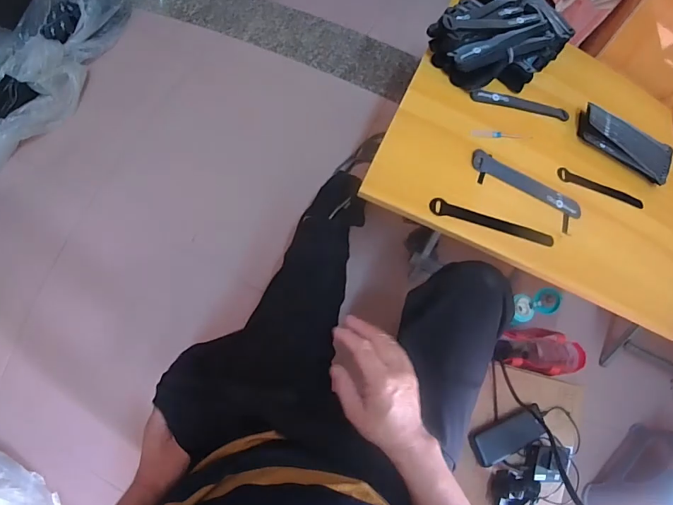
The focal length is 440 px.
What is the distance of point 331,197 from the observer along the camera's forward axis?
0.88 meters

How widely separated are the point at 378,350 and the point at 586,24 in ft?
2.99

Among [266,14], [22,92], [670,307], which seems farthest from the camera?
[266,14]

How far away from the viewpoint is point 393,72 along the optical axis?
1.32 m

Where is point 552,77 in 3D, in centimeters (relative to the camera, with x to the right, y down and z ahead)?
(42.0, -34.7, 73.3)

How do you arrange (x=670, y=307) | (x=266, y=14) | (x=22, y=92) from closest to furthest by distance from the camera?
(x=670, y=307), (x=22, y=92), (x=266, y=14)

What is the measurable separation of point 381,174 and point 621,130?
0.47m

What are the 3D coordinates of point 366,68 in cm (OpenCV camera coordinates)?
(8.8, -58.7, 130.7)

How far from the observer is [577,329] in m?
1.08

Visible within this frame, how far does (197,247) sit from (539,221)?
79.7 cm

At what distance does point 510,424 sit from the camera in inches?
29.45

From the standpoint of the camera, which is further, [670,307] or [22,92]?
[22,92]

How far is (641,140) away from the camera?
2.093ft

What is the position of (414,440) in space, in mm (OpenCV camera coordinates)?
(79, 201, 430)

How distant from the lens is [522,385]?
0.76 metres

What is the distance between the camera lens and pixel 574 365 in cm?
83.4

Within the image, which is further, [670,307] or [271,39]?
[271,39]

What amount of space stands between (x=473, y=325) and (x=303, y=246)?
357 millimetres

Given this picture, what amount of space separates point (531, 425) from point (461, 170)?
52.0cm

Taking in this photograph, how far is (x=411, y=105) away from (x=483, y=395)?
0.54m

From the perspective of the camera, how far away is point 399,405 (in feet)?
1.43

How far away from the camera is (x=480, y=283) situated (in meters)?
0.54
